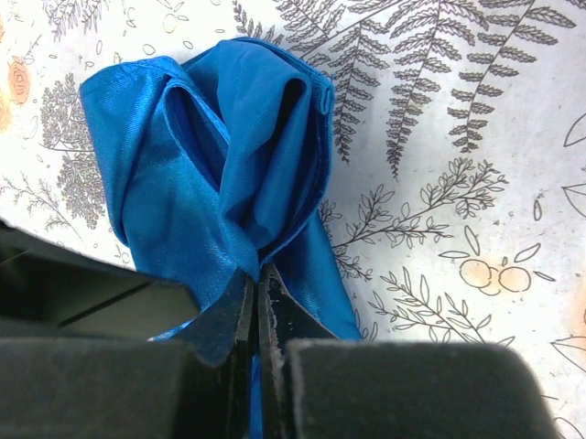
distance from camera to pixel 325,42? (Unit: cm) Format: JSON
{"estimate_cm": 13.8}
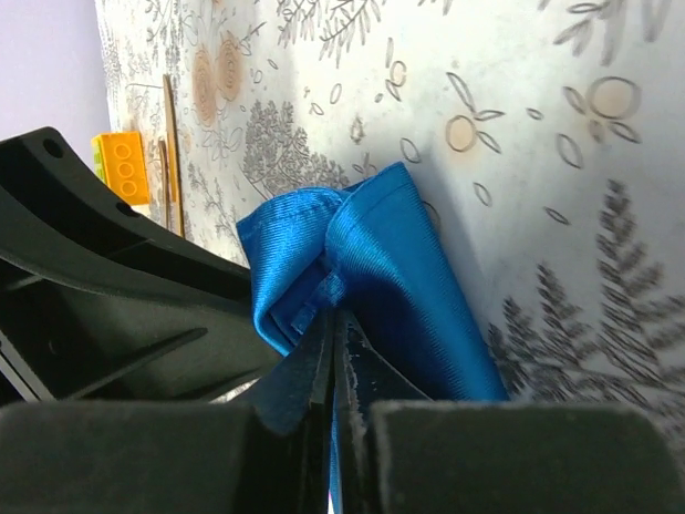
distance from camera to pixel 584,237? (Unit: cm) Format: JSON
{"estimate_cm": 8.6}
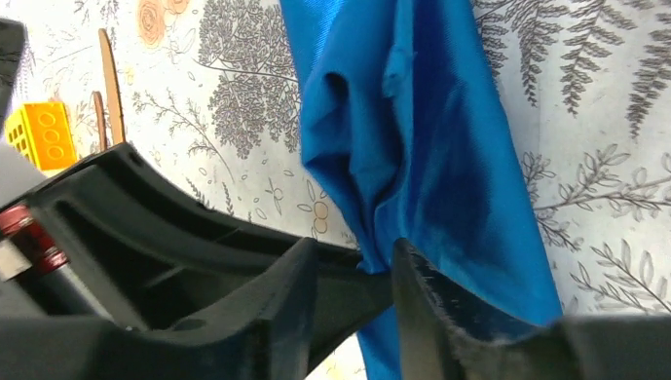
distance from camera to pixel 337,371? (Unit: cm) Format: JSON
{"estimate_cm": 22.2}
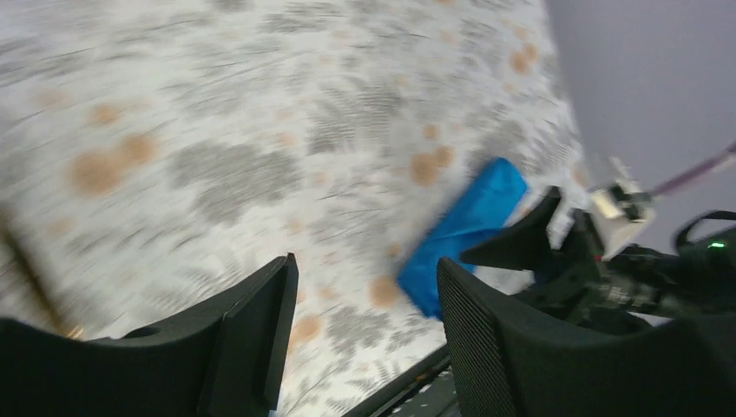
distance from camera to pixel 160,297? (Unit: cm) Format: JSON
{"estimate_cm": 34.4}
